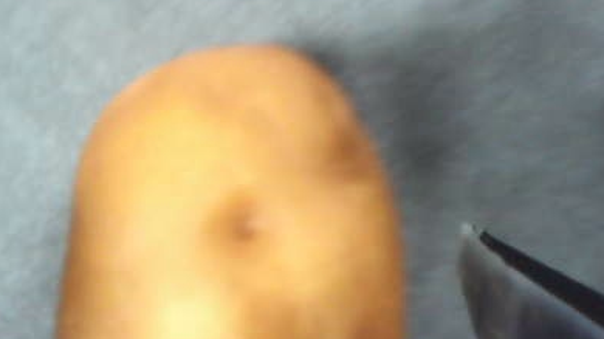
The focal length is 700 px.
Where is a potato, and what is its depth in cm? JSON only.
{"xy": [231, 280], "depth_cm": 10.7}
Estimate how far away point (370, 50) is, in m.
0.165
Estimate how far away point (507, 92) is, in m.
0.163
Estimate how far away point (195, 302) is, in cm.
10.7
